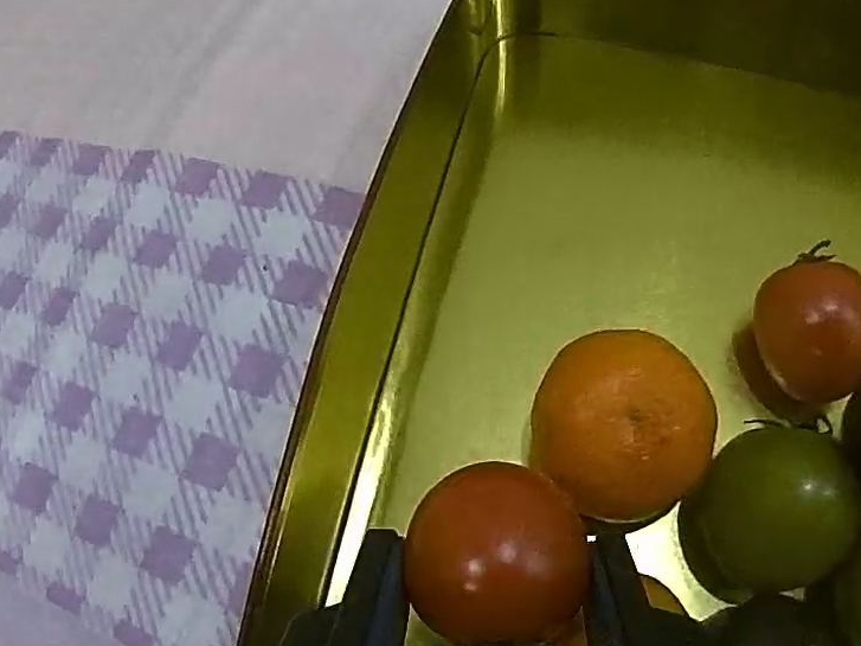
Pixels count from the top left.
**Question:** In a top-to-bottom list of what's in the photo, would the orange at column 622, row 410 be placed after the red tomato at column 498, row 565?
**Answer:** no

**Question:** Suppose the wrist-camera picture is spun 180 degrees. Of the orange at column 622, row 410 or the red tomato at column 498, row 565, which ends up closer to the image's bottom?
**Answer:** the orange

